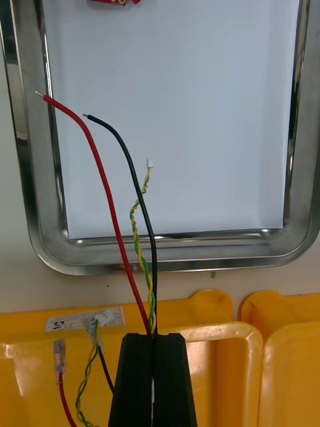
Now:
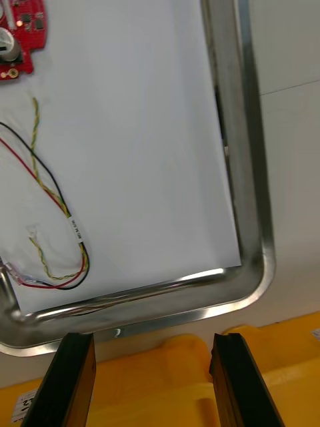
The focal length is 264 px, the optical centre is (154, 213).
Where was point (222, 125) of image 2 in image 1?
[294, 91]
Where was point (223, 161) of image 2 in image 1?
[287, 125]
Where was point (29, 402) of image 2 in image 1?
[60, 324]
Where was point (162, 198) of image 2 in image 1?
[225, 149]
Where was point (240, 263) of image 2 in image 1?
[282, 227]
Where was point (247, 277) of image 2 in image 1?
[288, 238]
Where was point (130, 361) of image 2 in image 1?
[160, 305]
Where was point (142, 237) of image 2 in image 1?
[199, 183]
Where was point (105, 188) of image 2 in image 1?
[176, 128]
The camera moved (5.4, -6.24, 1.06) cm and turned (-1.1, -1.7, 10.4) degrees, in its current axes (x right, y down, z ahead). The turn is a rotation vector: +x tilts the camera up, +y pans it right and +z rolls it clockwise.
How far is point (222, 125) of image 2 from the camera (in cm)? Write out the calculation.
Match in image 1: (294, 91)
Lens distortion: small
With the camera's turn undone = (294, 91) rotated by (1.1, 1.7, -10.4) degrees = (280, 58)
Parallax in y = 58 - 125 = -67 px
Pixels from centre = 58 - 213 = -155 px
Depth = (focal length × move down - pixels from centre × move ahead) / parallax = (264 × (-6.24) - (-155) × 1.06) / (-67) = (-1647.36 - (-164.3)) / (-67) = -1483.06 / (-67) = 22.1 cm
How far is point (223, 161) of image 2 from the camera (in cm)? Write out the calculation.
Match in image 1: (287, 125)
Lens distortion: small
With the camera's turn undone = (287, 125) rotated by (1.1, 1.7, -10.4) degrees = (279, 94)
Parallax in y = 94 - 161 = -67 px
Pixels from centre = 94 - 213 = -119 px
Depth = (focal length × move down - pixels from centre × move ahead) / parallax = (264 × (-6.24) - (-119) × 1.06) / (-67) = (-1647.36 - (-126.14)) / (-67) = -1521.22 / (-67) = 22.7 cm
